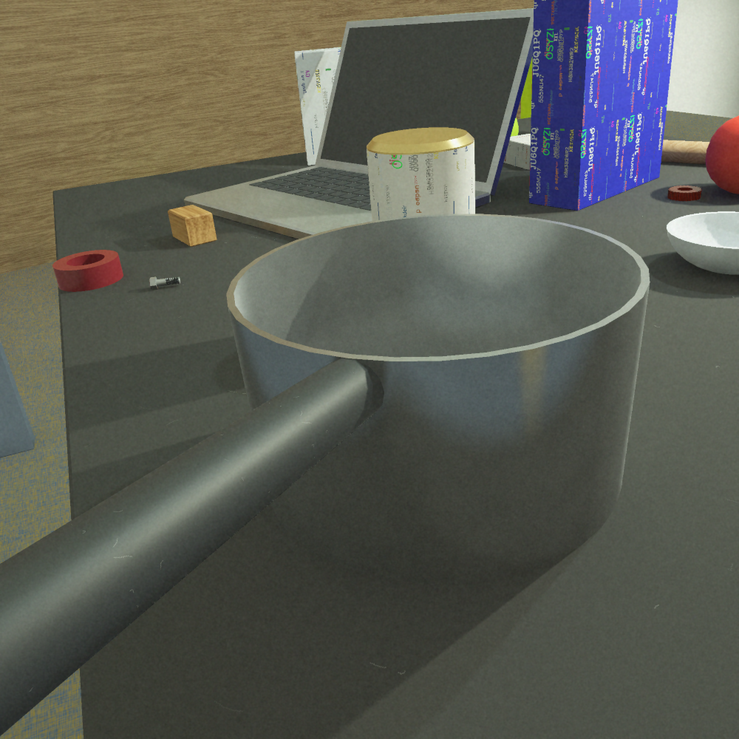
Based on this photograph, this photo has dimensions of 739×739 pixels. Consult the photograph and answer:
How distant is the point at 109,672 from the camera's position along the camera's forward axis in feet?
0.79

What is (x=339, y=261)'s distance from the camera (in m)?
0.36

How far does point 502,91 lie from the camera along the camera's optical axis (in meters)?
0.73

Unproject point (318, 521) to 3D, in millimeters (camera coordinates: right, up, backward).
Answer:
(-20, -59, -272)

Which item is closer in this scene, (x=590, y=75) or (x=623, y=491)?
(x=623, y=491)

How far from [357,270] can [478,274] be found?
0.211 ft

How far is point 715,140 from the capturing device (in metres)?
0.68

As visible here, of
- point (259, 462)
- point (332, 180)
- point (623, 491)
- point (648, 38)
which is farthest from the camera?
point (332, 180)

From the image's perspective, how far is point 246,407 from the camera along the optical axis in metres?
0.40

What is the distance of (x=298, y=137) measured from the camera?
13.468ft

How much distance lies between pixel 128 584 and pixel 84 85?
375.9 centimetres

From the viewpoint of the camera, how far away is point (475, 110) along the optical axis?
756 mm

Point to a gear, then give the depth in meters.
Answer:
(684,193), 0.691 meters

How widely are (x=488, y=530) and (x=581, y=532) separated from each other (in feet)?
0.15

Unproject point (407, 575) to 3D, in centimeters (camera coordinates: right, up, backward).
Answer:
(1.4, -7.7, -26.4)

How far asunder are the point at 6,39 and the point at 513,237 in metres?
3.52

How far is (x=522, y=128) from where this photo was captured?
1148mm

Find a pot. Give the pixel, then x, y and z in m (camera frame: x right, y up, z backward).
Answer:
(426,448), at (0.019, -0.026, -0.235)

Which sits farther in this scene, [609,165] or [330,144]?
[330,144]
